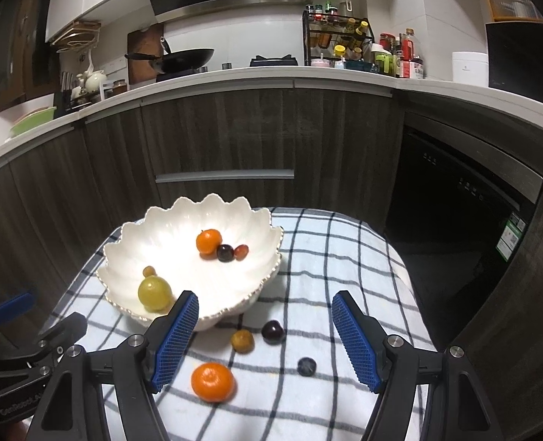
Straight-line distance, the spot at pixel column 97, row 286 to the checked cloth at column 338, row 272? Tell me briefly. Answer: Straight line: 16.2 inches.
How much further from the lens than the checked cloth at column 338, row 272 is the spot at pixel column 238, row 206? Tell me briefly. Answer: The spot at pixel column 238, row 206 is 2.9 inches farther back.
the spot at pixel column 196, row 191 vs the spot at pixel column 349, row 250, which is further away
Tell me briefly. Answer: It would be the spot at pixel column 196, row 191.
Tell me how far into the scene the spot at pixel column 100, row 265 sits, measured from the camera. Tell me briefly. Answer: The spot at pixel column 100, row 265 sits about 14.0 inches away.
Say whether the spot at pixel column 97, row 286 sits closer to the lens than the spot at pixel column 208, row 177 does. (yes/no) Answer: yes
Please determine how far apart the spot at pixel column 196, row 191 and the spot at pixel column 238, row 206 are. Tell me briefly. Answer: My estimate is 22.7 inches.
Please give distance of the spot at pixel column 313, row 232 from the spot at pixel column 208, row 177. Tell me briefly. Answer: 23.4 inches or so.
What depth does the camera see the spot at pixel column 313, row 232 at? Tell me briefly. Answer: It's 17.3 inches away.
